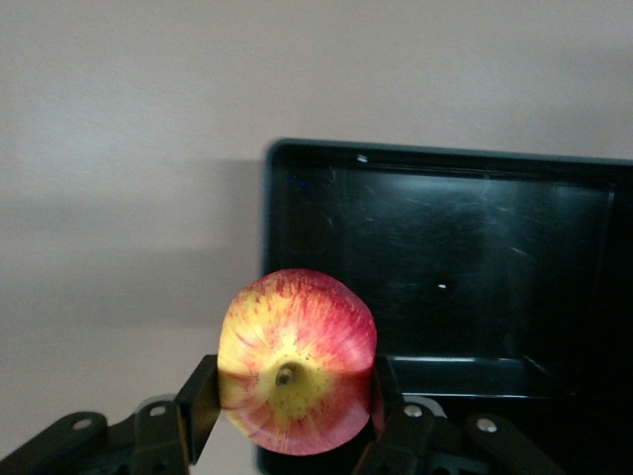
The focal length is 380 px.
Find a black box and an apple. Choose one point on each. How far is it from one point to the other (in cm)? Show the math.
Black box: pixel (489, 261), depth ≈ 35.5 cm
Apple: pixel (298, 348), depth ≈ 14.0 cm
Offset across the image ≈ 16.7 cm
Depth offset = 35.5 - 14.0 = 21.5 cm
Total distance = sqrt(offset across the image^2 + depth offset^2) = sqrt(16.7^2 + 21.5^2) = 27.2 cm
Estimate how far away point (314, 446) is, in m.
0.14
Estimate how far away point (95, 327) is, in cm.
35.6
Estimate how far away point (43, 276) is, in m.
0.35
